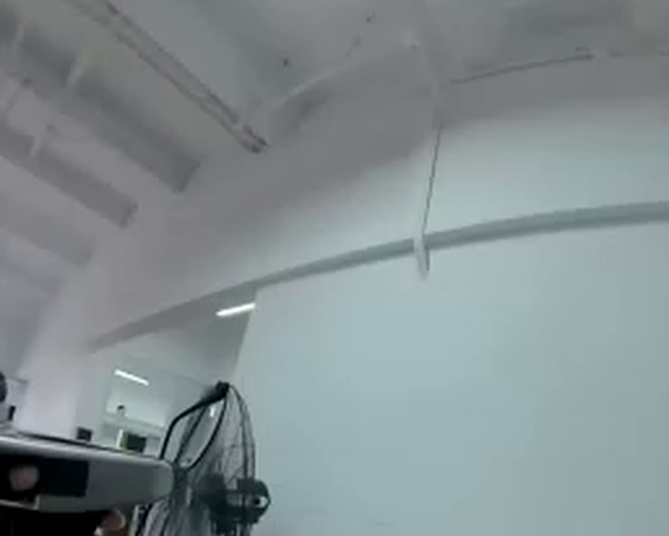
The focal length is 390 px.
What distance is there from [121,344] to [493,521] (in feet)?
13.504

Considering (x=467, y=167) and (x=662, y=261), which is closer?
(x=662, y=261)

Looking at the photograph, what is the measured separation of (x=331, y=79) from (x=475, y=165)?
1.540 m

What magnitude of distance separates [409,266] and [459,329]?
0.420 m

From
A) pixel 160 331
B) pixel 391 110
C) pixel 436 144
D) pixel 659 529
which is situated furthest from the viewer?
pixel 160 331

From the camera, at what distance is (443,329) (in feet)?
4.655

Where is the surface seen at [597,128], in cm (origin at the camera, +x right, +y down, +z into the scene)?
(103.0, -64.9, 147.2)

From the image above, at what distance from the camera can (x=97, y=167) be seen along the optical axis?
4296 millimetres

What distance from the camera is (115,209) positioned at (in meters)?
4.855

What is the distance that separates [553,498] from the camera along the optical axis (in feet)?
2.778

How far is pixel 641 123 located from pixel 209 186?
327.7 cm

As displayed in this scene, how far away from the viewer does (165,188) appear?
4.304m

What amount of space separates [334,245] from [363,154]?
64.4 centimetres

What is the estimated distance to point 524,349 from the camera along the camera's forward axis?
117.4 cm

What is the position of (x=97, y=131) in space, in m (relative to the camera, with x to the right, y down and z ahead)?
(-2.142, -1.344, 3.609)

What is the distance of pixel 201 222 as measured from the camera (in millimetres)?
3366

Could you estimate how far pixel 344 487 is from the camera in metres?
1.292

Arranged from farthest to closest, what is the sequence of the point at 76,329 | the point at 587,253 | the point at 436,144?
the point at 76,329
the point at 436,144
the point at 587,253

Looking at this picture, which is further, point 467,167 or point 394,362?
point 467,167

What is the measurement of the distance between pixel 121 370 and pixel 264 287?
2.549m

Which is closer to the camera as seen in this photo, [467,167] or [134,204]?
[467,167]

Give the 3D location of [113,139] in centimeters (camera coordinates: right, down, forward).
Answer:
(-203.7, -128.1, 371.3)

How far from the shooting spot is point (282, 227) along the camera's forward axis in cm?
244.3
